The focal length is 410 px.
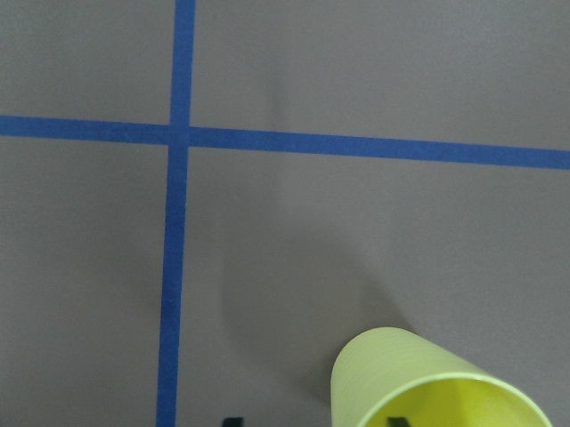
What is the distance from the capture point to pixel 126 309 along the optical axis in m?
0.21

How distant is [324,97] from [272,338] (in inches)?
4.97

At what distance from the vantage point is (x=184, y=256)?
0.21 m

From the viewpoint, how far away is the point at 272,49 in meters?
0.21

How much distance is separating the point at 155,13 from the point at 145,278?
132 mm

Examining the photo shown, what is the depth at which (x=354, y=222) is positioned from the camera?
213 millimetres

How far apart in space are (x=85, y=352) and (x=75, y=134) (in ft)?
0.36

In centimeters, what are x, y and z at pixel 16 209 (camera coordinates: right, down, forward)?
(-13.4, -0.3, 20.6)

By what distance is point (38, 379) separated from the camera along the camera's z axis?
209 mm

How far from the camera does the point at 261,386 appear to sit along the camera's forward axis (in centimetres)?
21.5

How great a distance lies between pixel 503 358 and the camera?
22.0cm

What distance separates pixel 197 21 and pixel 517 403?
8.70 inches

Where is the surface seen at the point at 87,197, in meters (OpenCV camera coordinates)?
(-0.099, -0.009, 0.207)

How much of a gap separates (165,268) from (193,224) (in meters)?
0.03

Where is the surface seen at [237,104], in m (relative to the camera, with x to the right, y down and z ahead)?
(-0.024, -0.056, 0.208)

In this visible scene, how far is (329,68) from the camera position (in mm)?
209

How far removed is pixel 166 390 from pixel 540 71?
0.25m

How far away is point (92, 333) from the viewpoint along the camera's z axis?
210 mm
